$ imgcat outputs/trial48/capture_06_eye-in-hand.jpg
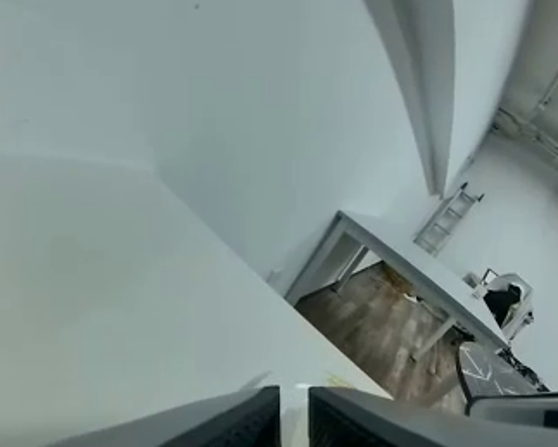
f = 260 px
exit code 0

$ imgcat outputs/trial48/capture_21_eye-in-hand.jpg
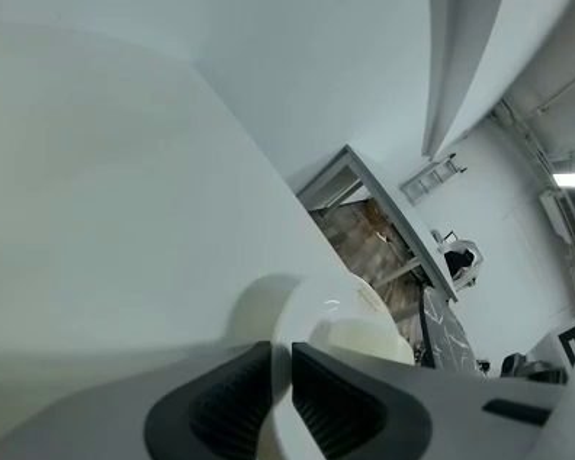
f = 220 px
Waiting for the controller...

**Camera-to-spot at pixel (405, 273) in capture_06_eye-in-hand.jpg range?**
1079 millimeters.

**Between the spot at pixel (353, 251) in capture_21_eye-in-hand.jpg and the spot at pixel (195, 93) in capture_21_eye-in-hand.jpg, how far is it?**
2225 millimeters.

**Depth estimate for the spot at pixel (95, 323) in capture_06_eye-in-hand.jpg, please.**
159 millimeters.

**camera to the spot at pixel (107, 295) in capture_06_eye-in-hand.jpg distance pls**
187 millimeters.

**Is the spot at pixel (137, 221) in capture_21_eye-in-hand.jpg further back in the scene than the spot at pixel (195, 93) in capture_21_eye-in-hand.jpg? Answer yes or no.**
No.

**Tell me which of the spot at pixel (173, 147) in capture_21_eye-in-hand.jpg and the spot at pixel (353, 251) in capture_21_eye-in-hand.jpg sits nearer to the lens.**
The spot at pixel (173, 147) in capture_21_eye-in-hand.jpg.

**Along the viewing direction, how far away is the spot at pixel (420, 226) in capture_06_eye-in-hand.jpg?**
4242 millimeters.

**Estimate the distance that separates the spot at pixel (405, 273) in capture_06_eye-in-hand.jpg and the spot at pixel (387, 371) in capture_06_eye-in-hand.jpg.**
901 millimeters.

